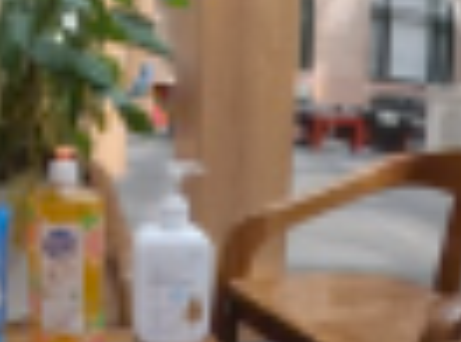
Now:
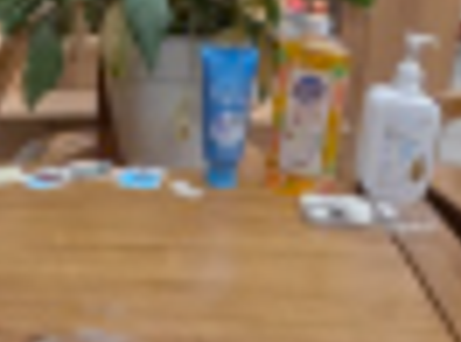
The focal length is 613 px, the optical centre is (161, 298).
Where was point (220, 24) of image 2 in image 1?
[16, 168]
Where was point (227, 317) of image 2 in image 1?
out of view
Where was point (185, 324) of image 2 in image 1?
out of view
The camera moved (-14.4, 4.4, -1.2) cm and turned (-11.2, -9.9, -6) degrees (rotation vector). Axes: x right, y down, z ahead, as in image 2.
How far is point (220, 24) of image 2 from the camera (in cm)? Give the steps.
Same point in image 1: (16, 168)
Lens distortion: too large to triangulate
Estimated depth: about 103.1 cm
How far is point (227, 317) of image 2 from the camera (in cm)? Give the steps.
Same point in image 1: out of view, so can't triangulate
Estimated depth: about 47.2 cm
